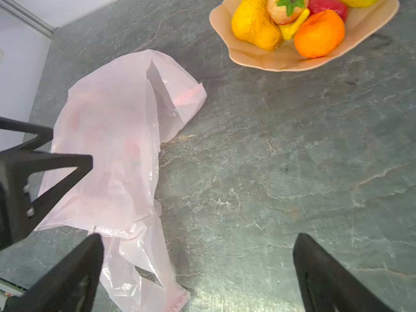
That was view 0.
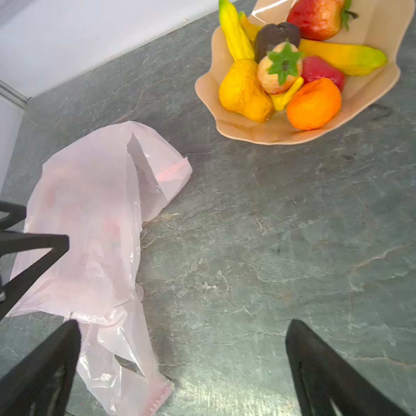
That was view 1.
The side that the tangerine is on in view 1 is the right.
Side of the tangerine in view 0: right.
